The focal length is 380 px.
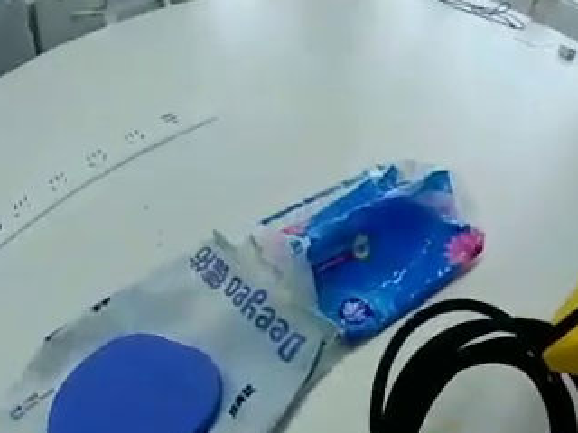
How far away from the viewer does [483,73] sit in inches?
21.02

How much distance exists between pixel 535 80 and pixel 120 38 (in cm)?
77.0

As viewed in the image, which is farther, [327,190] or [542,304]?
[327,190]

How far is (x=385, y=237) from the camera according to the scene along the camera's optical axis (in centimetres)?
23.6

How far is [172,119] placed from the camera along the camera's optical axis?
1.209 feet

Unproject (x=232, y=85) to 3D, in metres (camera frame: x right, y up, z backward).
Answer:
(-0.072, 0.152, -0.424)

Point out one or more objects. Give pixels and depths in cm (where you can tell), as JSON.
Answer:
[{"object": "blue tissue pack", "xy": [387, 244], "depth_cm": 23.5}, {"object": "black cable coil", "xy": [484, 410]}, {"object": "wipes packet", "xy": [132, 410], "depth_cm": 15.8}]

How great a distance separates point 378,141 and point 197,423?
277mm

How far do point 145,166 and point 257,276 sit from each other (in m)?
0.175

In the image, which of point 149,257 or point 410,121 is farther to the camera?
point 410,121

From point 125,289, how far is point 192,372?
6.6cm

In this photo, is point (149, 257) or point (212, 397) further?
point (149, 257)

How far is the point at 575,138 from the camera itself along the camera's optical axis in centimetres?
41.2

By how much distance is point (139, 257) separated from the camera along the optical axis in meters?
0.241

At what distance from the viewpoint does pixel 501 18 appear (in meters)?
1.029

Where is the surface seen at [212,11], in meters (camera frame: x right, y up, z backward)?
(-0.188, 0.435, -0.715)

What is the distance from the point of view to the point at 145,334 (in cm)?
18.8

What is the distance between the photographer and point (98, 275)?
0.232 meters
